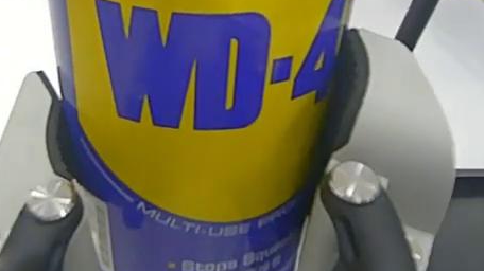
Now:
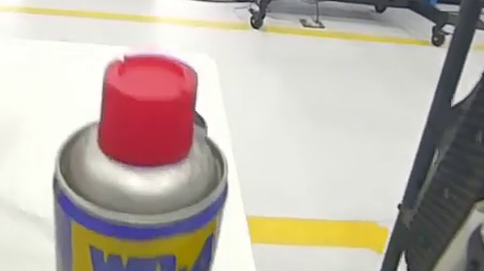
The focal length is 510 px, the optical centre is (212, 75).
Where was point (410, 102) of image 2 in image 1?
hidden
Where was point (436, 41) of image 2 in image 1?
out of view
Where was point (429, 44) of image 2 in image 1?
out of view
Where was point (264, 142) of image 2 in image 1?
hidden
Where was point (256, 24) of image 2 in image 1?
out of view
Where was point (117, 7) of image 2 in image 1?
out of view
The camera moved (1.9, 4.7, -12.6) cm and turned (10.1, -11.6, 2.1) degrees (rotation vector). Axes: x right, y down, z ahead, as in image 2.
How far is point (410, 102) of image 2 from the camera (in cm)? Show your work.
Same point in image 1: hidden, so can't triangulate
Estimated depth ≈ 202.9 cm
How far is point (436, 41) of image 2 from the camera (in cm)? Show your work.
Same point in image 1: out of view, so can't triangulate
Estimated depth ≈ 272.4 cm
